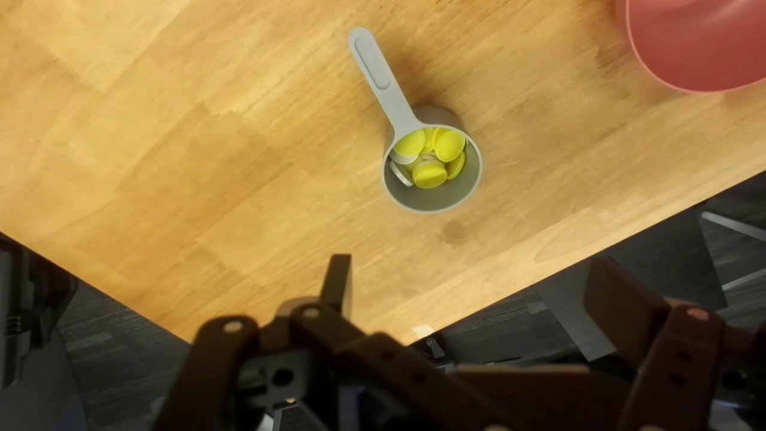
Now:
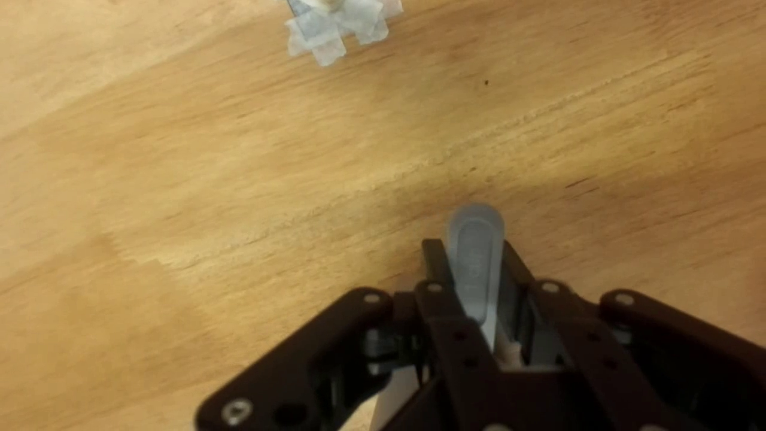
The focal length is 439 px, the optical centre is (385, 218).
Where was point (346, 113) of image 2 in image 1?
out of view
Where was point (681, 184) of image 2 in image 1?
out of view
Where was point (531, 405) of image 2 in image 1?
on the gripper
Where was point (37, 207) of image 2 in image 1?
[161, 95]
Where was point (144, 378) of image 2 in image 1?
[243, 183]
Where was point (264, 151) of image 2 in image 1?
[267, 29]
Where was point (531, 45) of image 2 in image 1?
out of view
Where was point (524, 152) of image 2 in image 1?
out of view
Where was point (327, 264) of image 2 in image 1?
[320, 88]
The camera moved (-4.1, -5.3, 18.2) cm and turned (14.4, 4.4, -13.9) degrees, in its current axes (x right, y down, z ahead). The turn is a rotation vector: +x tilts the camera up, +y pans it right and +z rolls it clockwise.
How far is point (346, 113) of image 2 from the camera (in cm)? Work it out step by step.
In image 1: out of view, so can't triangulate
Depth: about 18.7 cm
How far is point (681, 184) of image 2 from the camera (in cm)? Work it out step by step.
In image 1: out of view, so can't triangulate
Depth: about 19.7 cm
